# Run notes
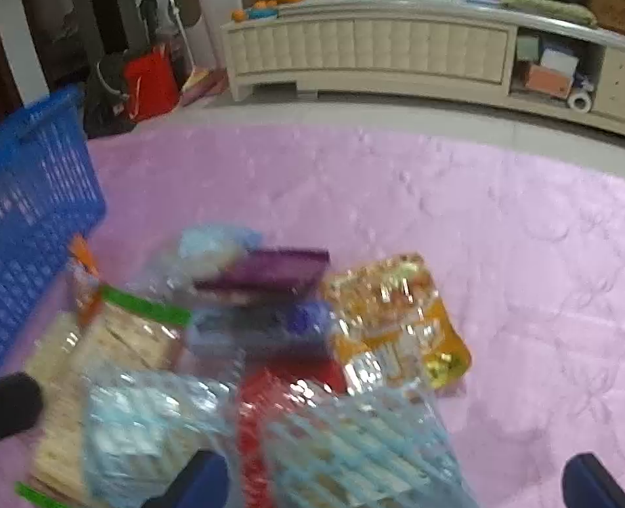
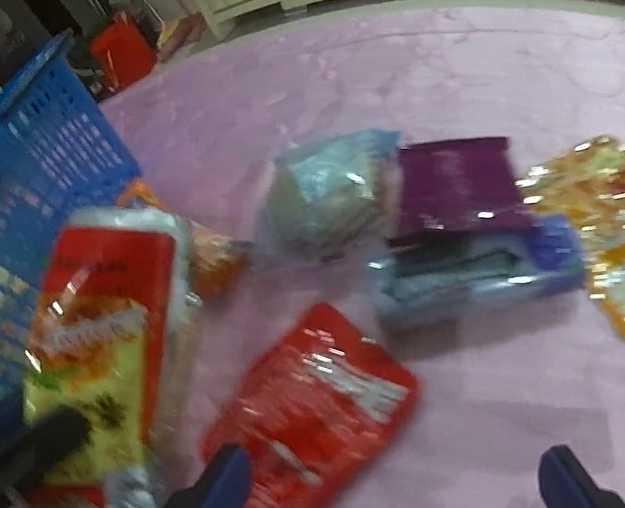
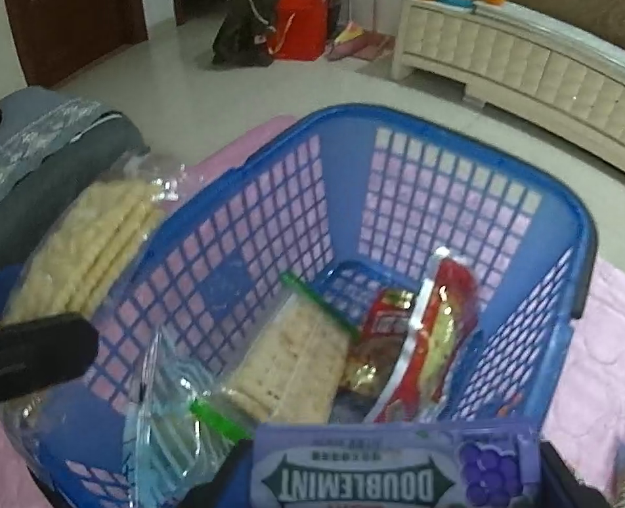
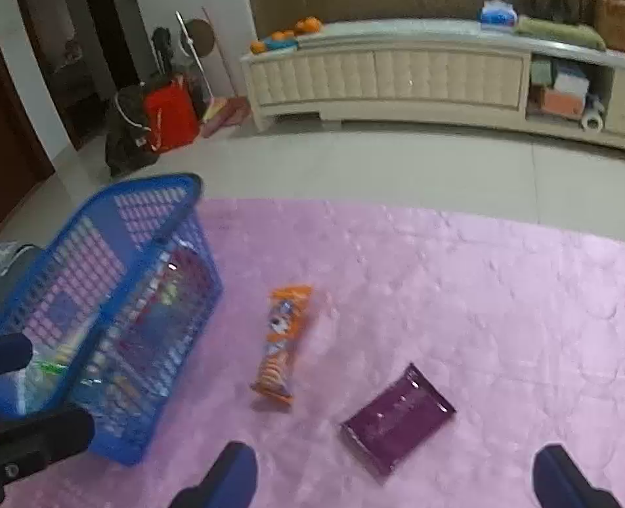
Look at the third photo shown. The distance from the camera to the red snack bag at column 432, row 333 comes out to 21 centimetres.
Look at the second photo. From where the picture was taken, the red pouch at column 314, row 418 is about 14 centimetres away.
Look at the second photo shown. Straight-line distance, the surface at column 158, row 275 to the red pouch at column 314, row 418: 8 centimetres.
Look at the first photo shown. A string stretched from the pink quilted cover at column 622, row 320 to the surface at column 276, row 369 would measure 21 centimetres.
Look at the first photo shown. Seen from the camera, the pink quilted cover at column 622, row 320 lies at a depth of 19 centimetres.
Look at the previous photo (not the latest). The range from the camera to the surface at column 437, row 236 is 27 centimetres.
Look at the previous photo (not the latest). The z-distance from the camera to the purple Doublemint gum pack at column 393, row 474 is 9 centimetres.
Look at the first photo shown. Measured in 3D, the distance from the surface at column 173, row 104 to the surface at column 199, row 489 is 209 centimetres.
